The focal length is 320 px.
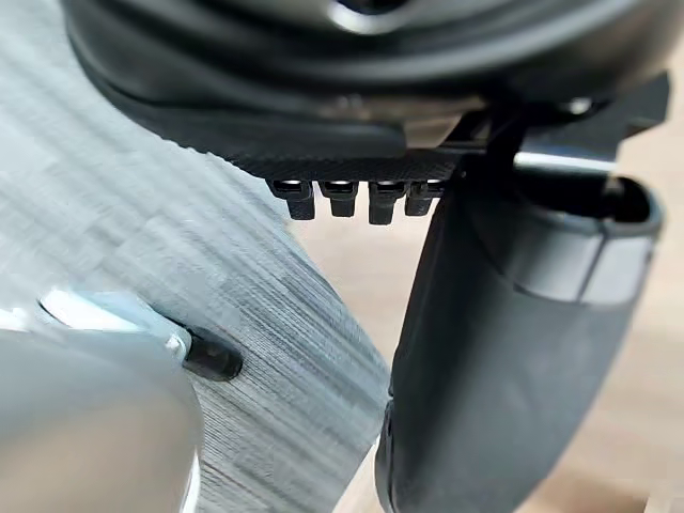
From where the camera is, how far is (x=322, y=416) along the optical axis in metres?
0.623

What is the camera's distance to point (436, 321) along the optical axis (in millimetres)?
60

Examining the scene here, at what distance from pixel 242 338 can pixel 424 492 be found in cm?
55.8

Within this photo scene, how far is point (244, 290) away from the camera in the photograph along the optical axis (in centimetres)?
58.5

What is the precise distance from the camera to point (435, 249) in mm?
59

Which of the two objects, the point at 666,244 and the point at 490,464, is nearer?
the point at 490,464

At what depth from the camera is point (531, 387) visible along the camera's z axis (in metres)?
0.054

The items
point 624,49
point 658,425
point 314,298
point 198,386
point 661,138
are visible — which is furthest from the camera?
point 314,298

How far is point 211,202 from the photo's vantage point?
575 mm

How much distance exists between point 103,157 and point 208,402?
0.439 metres

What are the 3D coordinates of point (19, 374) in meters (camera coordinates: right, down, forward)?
(-0.173, 0.053, 0.161)

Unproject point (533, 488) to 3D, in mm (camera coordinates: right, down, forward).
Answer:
(35, 43, 63)

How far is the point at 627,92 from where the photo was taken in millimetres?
47

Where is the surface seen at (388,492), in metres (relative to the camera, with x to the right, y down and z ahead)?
(0.008, 0.053, 0.077)

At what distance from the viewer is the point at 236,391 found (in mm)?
564

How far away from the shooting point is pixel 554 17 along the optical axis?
0.039 meters

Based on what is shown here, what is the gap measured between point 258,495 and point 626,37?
70.3cm

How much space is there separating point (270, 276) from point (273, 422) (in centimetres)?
26.9

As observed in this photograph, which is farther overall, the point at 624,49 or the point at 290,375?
the point at 290,375

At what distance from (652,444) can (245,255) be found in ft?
1.921

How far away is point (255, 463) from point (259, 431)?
54mm

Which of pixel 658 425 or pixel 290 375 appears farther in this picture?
pixel 290 375

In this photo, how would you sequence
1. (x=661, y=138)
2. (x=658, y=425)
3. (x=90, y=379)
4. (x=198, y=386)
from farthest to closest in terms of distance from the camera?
(x=198, y=386), (x=658, y=425), (x=90, y=379), (x=661, y=138)
